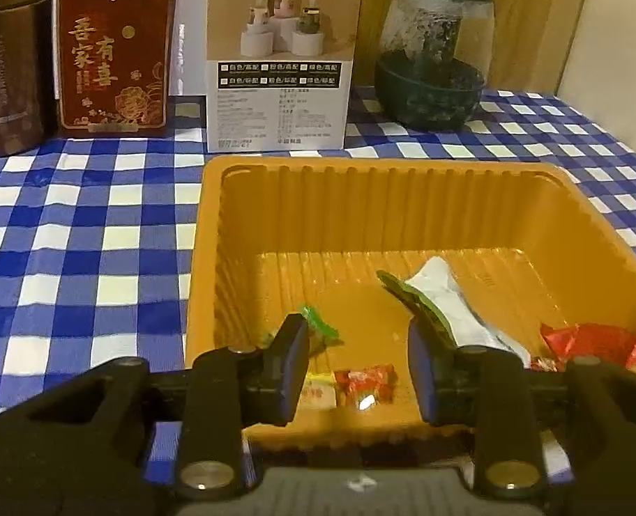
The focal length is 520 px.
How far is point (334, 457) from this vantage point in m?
0.252

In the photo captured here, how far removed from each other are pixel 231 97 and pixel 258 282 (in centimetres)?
19.0

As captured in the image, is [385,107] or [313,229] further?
[385,107]

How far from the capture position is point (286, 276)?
0.357 m

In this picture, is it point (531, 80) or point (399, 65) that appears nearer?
point (399, 65)

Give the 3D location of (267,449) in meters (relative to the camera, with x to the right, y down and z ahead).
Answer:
(-0.026, 0.096, 0.246)

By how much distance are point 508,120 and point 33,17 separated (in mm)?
553

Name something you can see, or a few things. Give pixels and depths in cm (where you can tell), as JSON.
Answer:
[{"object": "green-tipped candy", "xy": [321, 322], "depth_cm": 31.8}, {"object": "small red candy", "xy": [368, 383], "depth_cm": 27.0}, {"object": "green glass jar", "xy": [434, 51]}, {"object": "white box", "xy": [281, 44], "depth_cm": 41.9}, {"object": "red tin", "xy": [114, 47], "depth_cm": 41.3}, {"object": "brown canister", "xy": [0, 44], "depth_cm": 36.2}]

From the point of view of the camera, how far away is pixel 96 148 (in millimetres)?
452

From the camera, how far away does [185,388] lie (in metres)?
0.095

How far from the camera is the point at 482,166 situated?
0.371 meters

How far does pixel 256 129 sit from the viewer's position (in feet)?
1.542

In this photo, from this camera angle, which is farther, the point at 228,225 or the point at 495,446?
the point at 228,225

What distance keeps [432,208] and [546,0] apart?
1.511 feet

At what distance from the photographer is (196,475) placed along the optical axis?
6.5cm

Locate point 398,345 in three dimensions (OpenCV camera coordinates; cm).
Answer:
(4.9, 5.4, 31.5)

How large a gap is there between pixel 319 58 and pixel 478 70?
189mm

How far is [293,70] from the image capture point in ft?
1.439
